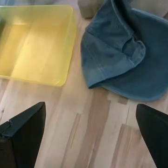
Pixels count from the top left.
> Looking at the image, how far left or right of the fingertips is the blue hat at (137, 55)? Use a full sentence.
With respect to the gripper tips, the lateral displacement of the blue hat at (137, 55) is 0.105 m right.
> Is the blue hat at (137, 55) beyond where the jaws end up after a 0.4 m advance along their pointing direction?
no
